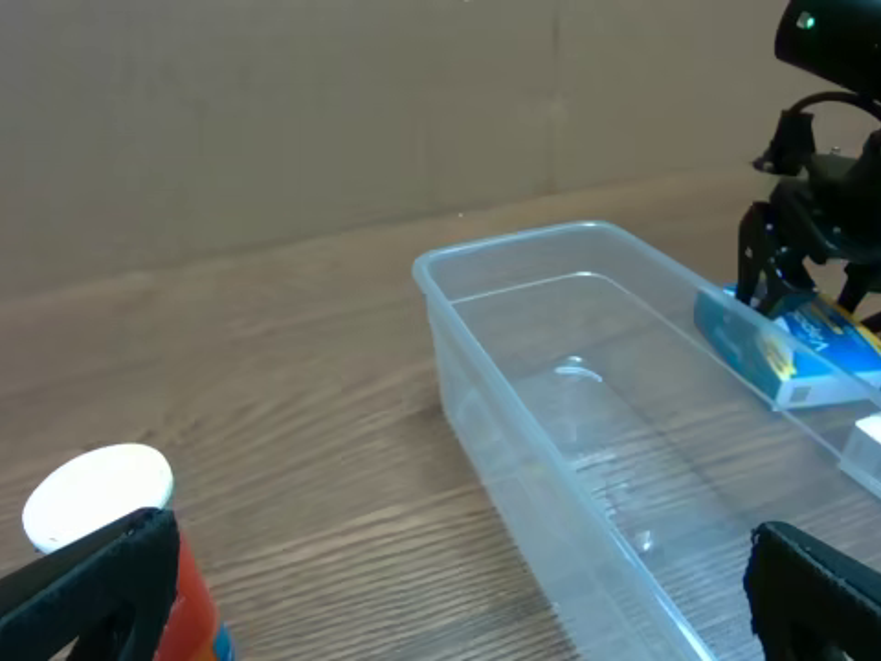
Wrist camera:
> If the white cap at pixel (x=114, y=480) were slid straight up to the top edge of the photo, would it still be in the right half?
No.
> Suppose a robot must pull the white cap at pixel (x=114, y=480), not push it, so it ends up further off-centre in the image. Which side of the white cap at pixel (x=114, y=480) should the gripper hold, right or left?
Left.
